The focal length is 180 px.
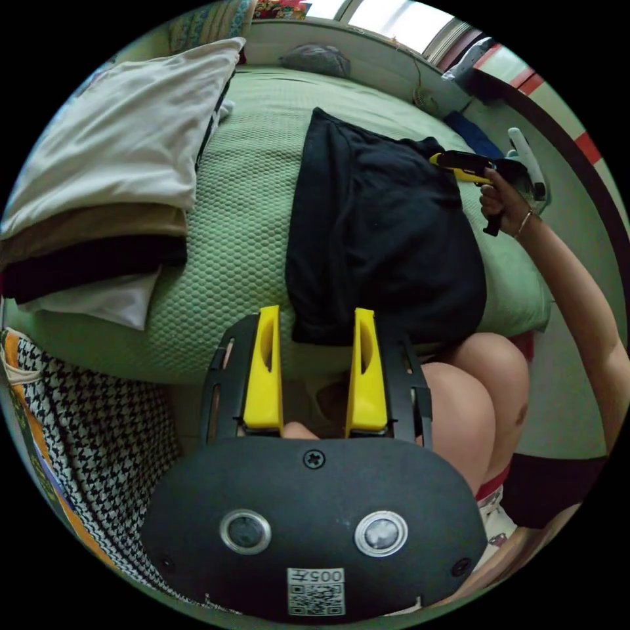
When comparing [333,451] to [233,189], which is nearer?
[333,451]

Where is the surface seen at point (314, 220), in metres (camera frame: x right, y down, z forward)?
(-0.004, -0.082, 0.140)

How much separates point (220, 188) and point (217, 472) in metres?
0.193

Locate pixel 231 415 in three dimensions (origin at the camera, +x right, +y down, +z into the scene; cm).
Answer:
(-3.5, 3.8, 6.3)

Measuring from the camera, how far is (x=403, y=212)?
5.55 inches

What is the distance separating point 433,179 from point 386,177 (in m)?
0.059

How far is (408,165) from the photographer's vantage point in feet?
0.433

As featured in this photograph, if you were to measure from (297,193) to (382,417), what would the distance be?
0.551 ft

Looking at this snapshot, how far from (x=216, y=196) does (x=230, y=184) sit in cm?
1.6

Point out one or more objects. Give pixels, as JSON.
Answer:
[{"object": "black t-shirt", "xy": [380, 230]}]

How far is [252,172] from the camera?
12.6 centimetres

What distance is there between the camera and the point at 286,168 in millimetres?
132

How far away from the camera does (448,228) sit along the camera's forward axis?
0.499 ft

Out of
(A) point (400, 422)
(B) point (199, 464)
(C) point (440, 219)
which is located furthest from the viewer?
(C) point (440, 219)

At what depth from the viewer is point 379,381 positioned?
0.256 feet

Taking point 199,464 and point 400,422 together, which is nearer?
point 199,464

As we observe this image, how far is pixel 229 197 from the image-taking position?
130mm

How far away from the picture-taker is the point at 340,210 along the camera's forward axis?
135 millimetres
